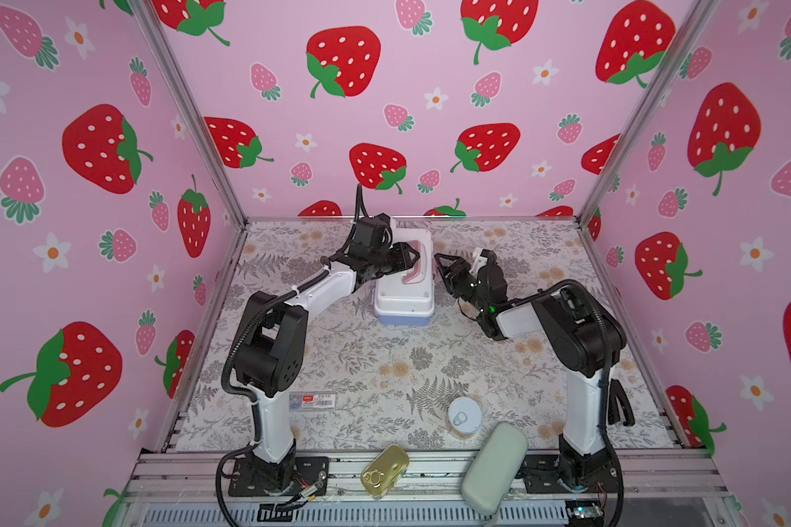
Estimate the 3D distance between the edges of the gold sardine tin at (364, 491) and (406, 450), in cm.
10.9
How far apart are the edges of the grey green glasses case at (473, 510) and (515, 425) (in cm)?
18.7
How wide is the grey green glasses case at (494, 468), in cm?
9.1
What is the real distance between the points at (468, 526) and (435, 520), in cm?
6.5
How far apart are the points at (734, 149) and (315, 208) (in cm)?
109.4
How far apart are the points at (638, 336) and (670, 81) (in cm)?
66.9
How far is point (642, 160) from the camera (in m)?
0.986
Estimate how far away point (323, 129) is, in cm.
102.3
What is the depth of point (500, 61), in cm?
88.2
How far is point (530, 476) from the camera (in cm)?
75.3
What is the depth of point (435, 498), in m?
0.735
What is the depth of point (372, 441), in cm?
80.8
